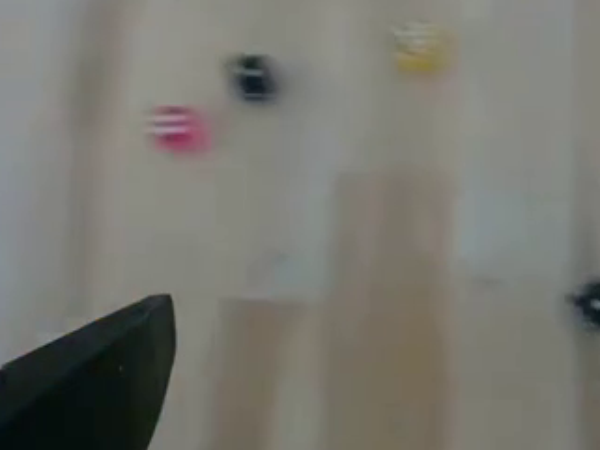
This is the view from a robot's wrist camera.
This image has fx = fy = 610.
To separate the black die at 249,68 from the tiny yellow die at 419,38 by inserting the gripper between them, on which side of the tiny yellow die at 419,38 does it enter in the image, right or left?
left

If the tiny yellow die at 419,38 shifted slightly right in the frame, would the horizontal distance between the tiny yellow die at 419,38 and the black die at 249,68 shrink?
no

